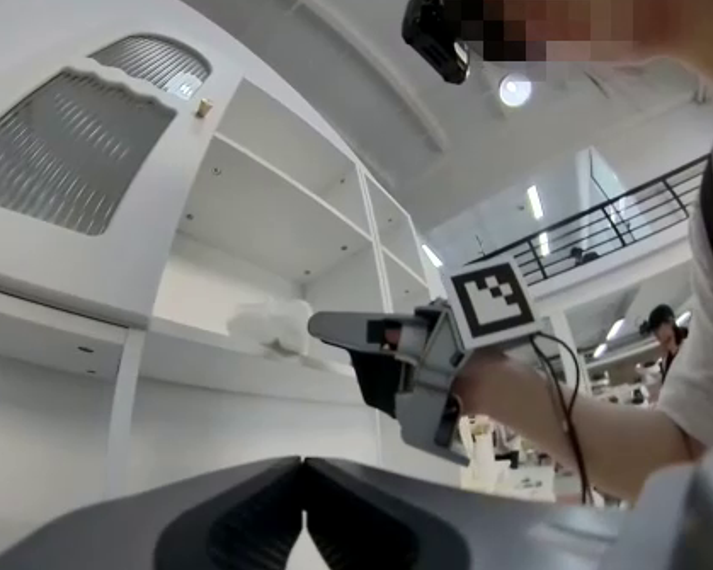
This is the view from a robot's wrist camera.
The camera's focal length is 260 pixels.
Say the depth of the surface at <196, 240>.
48.9 cm or so.

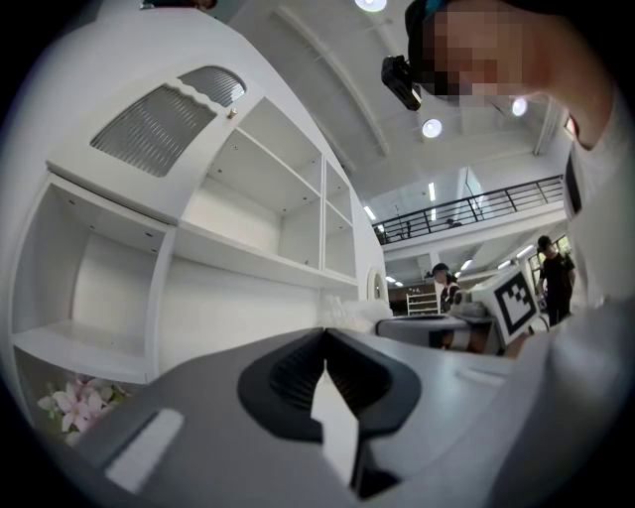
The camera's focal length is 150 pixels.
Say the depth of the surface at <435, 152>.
392.9 cm or so.

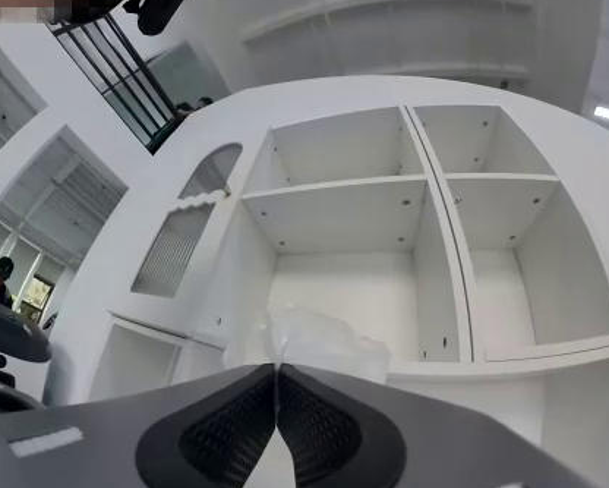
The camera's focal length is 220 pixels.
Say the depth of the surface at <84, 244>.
297.1 cm or so.

